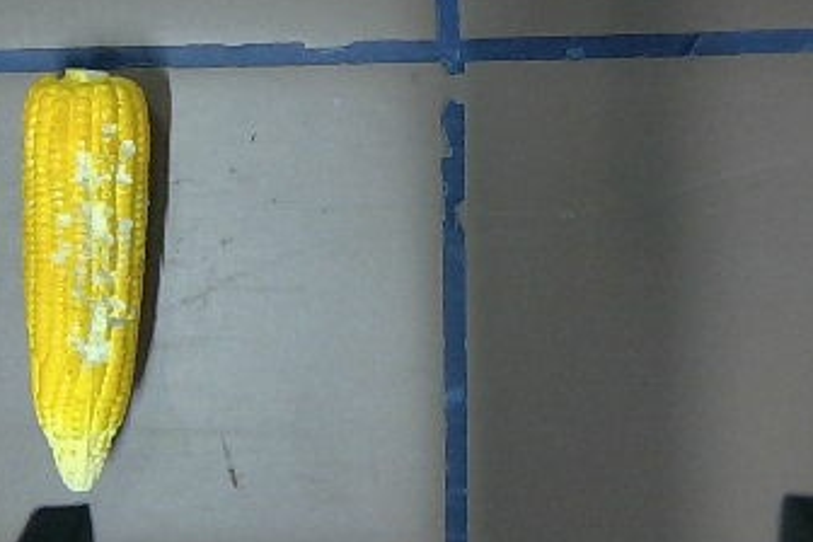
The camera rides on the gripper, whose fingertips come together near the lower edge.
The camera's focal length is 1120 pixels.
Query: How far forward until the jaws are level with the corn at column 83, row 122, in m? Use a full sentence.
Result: Looking down the gripper's axis, the fingertips are behind the corn at column 83, row 122 by 0.295 m.
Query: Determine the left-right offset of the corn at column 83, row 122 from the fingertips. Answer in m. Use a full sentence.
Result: The lateral offset of the corn at column 83, row 122 from the gripper fingertips is 0.118 m left.
